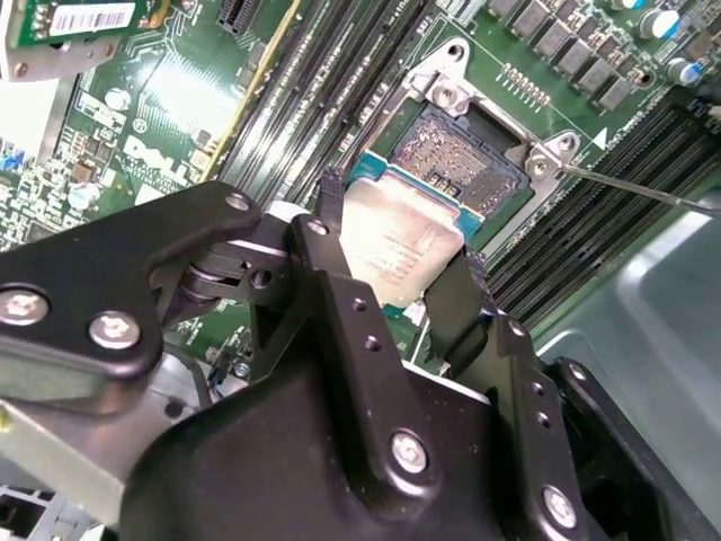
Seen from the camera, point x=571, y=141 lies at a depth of 17.0 cm.
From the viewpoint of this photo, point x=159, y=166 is 17.8 cm away.
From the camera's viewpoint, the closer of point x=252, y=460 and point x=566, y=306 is point x=252, y=460.
